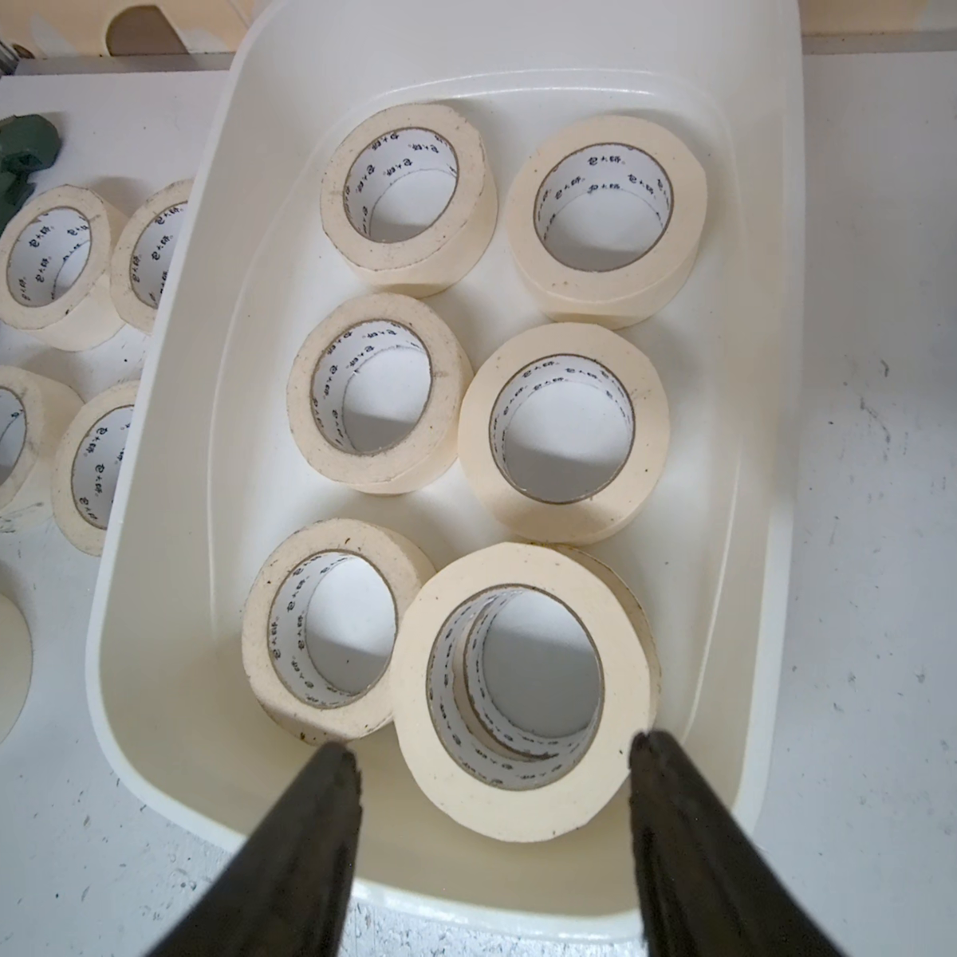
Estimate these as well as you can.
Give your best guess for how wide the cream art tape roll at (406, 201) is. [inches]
about 4.4 inches

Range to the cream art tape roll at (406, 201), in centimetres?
about 39.2 centimetres

